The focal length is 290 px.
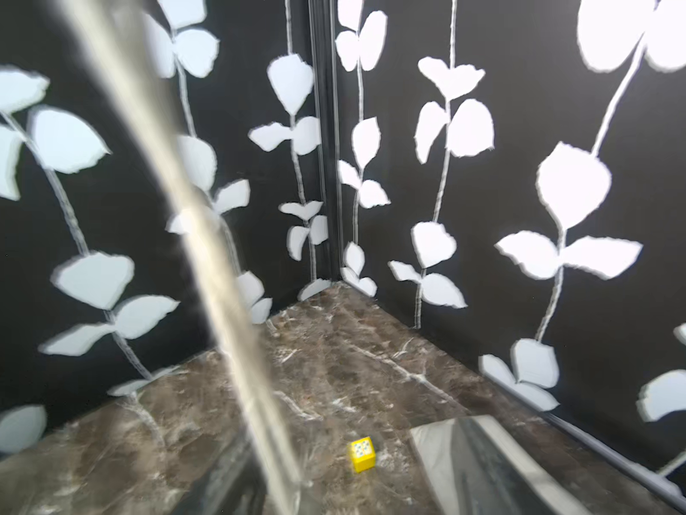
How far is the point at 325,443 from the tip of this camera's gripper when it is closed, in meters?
0.432

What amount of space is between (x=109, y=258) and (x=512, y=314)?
0.715m

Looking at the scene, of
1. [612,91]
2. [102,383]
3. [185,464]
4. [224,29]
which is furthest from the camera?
[102,383]

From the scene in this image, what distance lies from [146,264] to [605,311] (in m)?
0.762

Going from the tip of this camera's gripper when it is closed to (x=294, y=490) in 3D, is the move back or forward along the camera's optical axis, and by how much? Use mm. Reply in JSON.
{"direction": "forward", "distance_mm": 315}

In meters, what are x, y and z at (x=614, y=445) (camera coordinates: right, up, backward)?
(0.436, -0.280, -0.430)

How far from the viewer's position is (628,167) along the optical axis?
32.4 centimetres

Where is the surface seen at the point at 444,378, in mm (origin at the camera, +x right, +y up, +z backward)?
(201, -222, -549)

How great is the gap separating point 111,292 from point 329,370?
1.376 feet

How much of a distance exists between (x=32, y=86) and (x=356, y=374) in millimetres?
633

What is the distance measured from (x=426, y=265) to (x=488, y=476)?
573 mm

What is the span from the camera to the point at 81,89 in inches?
17.19

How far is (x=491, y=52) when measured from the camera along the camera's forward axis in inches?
15.65

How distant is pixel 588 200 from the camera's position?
14.32 inches

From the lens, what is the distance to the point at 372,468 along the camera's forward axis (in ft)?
1.398

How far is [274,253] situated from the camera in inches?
28.81

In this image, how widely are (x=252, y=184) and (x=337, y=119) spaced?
24.2cm

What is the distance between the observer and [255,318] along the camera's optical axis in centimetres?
75.4

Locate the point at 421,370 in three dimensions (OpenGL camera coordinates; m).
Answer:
(0.159, -0.213, -0.567)

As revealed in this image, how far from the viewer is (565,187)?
37.9 centimetres

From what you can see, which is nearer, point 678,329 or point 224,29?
point 678,329

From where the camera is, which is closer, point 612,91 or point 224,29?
point 612,91

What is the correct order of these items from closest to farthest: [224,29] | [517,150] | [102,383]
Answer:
[517,150] < [224,29] < [102,383]

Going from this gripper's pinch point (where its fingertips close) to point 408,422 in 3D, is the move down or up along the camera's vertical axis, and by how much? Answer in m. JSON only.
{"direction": "down", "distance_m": 0.210}

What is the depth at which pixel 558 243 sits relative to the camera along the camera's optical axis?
1.334 feet

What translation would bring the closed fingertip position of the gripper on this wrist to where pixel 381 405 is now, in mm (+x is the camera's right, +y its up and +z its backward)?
(65, -196, -417)
